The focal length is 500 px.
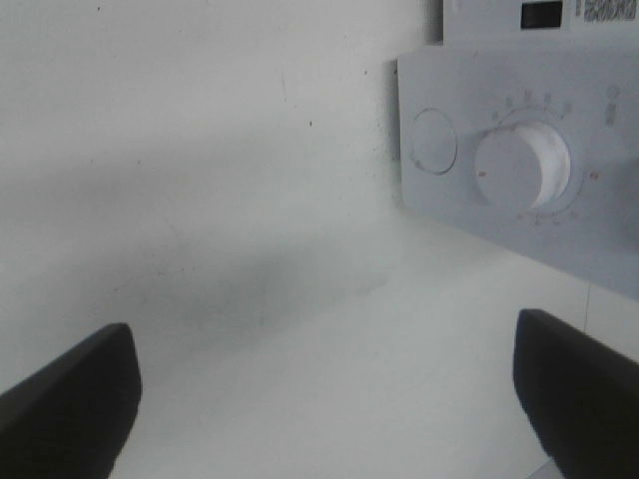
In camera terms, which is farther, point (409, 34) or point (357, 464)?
point (357, 464)

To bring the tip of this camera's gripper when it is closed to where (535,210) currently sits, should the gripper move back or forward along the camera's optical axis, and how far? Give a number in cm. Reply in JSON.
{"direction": "forward", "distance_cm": 9.8}

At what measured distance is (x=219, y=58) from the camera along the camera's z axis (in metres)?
0.24

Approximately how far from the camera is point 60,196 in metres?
0.22

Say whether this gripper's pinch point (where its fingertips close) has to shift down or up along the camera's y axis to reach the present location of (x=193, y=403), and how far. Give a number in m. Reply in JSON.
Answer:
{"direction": "down", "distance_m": 0.077}

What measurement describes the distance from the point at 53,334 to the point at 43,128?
3.91 inches

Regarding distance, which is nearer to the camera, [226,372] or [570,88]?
[570,88]

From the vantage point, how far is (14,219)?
0.714 feet

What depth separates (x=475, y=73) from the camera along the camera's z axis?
0.23 m

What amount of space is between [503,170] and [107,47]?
17.7cm

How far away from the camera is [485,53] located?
21.9cm

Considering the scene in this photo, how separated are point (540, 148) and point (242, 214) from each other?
15.1cm

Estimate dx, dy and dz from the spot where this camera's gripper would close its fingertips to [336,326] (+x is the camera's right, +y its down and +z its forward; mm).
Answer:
(11, 40, 219)

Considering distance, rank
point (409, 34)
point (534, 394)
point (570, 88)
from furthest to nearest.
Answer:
point (409, 34), point (570, 88), point (534, 394)

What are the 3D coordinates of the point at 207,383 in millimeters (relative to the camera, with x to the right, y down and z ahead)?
(-68, 97, 300)

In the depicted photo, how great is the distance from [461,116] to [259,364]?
19.2 centimetres

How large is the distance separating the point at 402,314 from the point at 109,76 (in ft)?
0.83

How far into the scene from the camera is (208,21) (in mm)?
231

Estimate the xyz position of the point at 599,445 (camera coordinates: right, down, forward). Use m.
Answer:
(0.050, 0.040, 0.090)

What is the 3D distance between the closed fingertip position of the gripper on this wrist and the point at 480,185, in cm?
13.6

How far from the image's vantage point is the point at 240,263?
0.929 ft

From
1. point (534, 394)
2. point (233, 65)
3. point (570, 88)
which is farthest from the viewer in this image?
point (233, 65)

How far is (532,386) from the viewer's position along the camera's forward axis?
11.1 centimetres

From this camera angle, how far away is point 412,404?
1.361ft

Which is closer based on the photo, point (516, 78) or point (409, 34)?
point (516, 78)

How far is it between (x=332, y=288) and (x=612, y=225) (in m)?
0.17

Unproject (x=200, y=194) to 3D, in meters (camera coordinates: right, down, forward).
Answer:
(-0.062, -0.014, 0.257)
